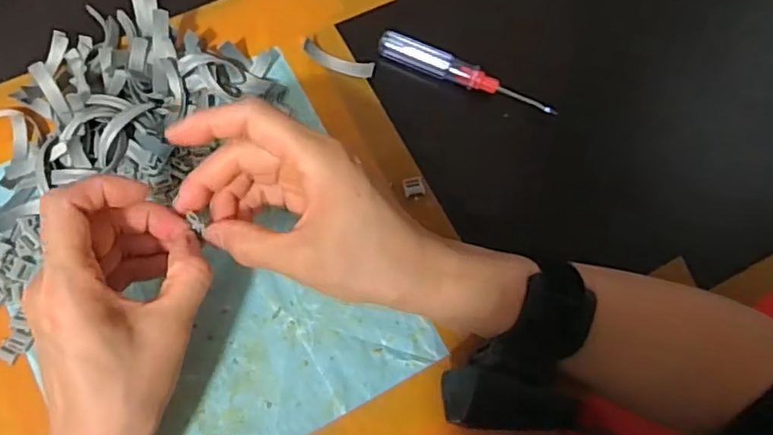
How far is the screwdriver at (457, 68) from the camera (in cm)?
39.8
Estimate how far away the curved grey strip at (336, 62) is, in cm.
40.0
